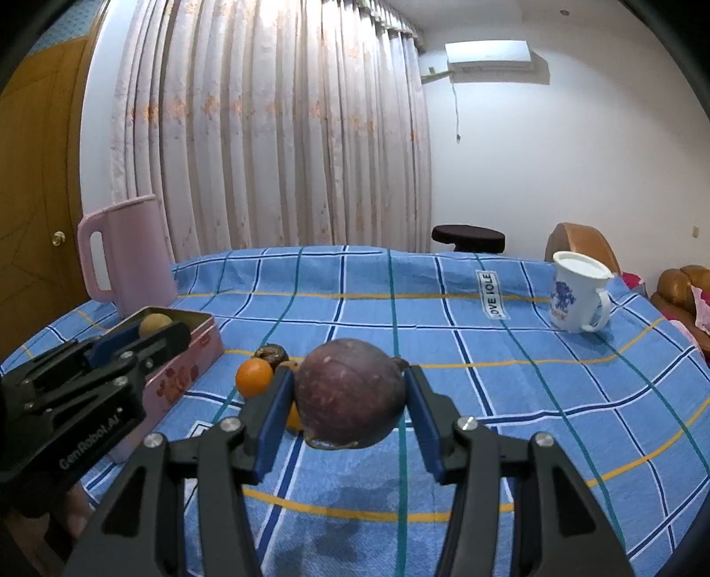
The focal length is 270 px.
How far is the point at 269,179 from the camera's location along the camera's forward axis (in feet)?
3.940

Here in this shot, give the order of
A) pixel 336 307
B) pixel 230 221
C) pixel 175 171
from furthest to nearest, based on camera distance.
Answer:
pixel 230 221 → pixel 175 171 → pixel 336 307

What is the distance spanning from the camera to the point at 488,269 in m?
0.388

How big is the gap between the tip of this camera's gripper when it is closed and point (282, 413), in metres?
0.044

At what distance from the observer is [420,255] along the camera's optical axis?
0.419 meters

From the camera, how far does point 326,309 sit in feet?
1.273

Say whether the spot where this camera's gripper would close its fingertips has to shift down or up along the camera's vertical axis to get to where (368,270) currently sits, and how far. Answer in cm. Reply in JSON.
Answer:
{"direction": "up", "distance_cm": 8.8}

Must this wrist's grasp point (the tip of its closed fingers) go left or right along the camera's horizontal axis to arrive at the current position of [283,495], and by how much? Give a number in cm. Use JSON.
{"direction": "left", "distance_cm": 4.2}

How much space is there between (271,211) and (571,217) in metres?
2.414

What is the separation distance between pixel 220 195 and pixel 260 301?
838mm

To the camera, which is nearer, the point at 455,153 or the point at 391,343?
the point at 391,343

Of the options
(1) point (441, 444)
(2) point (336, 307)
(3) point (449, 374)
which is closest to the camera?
(1) point (441, 444)

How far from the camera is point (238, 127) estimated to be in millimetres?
977

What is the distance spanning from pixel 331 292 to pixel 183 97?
109.0 cm

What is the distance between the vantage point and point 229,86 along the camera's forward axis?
0.859 meters

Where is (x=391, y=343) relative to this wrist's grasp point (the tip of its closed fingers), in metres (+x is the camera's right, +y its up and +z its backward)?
(0.049, -0.008, -0.173)

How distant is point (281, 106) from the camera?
1096mm

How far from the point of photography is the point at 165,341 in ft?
0.396

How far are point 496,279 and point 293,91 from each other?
1.405m

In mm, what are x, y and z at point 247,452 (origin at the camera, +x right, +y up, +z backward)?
(-28, -42, -65)

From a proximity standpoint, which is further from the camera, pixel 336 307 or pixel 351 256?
pixel 351 256

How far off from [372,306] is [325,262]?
11.8 centimetres

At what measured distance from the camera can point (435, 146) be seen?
2177mm

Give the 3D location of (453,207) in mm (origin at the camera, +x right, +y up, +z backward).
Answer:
(1017, 927, -2342)

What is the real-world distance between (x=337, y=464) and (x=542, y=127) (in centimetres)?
271.9

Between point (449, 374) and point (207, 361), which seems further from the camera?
point (207, 361)

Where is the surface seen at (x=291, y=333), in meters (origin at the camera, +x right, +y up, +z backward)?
(-0.068, -0.036, -0.332)
